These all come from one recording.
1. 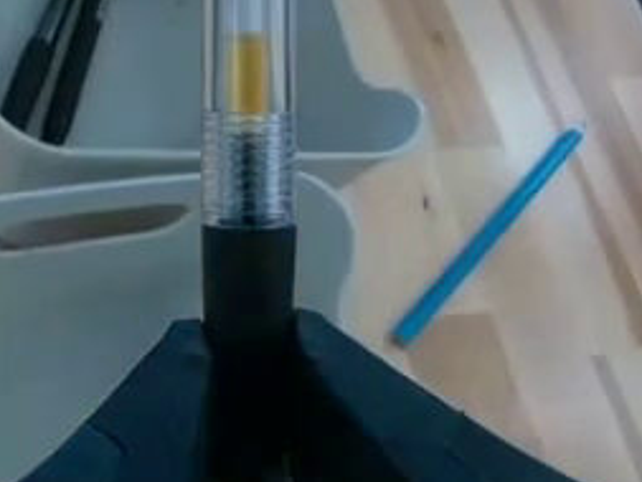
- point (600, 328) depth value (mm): 383
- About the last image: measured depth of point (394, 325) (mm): 330
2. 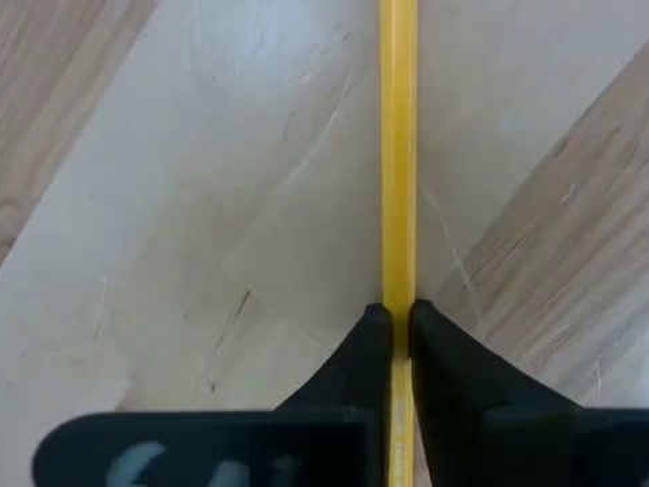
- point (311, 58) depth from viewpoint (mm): 98
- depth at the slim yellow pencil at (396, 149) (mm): 97
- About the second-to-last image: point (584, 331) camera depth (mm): 378
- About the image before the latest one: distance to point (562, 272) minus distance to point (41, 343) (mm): 131
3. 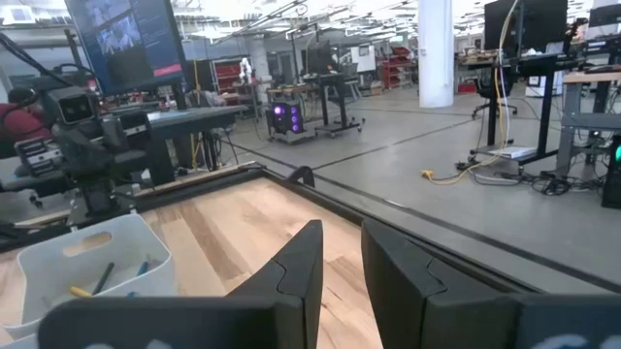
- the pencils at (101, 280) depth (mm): 421
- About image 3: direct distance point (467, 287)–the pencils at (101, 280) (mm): 493
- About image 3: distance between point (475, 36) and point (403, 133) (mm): 2424
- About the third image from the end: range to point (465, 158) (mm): 387
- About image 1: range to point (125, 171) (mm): 208
